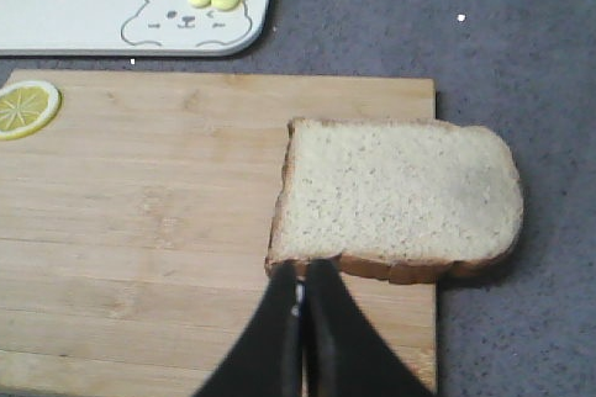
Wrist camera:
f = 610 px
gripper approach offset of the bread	21 cm
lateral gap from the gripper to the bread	6 cm to the right
